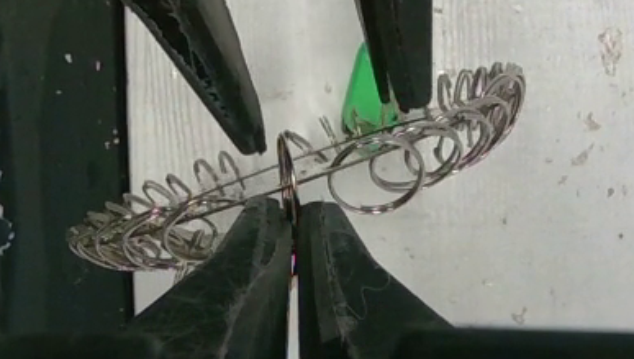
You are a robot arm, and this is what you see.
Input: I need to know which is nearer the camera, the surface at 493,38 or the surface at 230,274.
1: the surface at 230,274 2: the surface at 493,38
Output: 1
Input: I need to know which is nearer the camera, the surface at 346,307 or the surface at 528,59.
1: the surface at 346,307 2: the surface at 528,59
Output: 1
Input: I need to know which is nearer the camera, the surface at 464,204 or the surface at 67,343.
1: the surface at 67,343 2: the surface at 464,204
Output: 1
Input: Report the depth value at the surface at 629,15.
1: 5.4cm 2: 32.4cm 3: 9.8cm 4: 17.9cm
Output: 2
